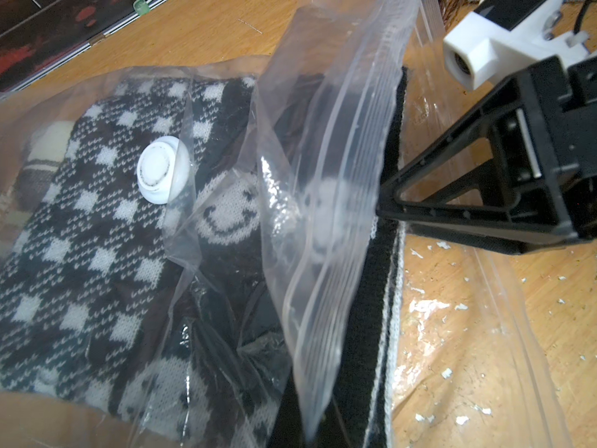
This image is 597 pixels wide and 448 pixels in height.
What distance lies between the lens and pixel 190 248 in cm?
19.9

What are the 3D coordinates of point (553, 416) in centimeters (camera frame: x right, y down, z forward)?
(17.7, 12.5, 17.5)

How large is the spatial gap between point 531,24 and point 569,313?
19.2cm

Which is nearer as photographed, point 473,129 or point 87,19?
point 473,129

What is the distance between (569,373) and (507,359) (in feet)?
0.13

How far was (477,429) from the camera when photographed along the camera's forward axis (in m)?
0.18

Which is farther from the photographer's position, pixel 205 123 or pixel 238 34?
pixel 238 34

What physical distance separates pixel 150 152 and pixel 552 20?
27.5 cm

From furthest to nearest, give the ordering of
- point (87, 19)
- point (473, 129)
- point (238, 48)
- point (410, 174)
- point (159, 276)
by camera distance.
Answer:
1. point (87, 19)
2. point (238, 48)
3. point (159, 276)
4. point (410, 174)
5. point (473, 129)

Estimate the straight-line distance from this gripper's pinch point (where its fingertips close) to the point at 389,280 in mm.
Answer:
104

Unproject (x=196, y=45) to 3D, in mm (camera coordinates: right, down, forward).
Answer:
(-135, -222, 330)

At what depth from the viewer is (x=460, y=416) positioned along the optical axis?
0.18 metres

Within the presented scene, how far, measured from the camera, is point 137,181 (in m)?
0.22

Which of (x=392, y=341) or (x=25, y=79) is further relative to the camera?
(x=25, y=79)

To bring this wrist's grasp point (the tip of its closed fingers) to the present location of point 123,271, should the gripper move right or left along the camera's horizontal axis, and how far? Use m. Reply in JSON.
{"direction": "left", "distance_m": 0.140}

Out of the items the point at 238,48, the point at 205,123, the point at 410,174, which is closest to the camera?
the point at 410,174

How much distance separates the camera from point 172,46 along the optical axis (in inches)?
13.28

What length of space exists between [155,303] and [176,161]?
4.33 inches

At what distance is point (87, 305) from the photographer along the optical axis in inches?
7.58

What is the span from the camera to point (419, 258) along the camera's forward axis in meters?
0.21

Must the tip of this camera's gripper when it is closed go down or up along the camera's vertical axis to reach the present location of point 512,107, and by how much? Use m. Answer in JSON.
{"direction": "up", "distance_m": 0.095}

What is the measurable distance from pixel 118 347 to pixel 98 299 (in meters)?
0.04

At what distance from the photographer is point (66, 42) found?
1.257 ft

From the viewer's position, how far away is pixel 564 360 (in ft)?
0.60

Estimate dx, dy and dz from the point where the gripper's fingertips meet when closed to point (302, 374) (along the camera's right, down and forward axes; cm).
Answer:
(0.2, -0.4, -1.3)

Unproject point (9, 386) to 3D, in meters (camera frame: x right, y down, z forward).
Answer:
(-0.207, 0.108, 0.178)

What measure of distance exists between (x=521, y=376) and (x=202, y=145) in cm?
30.0
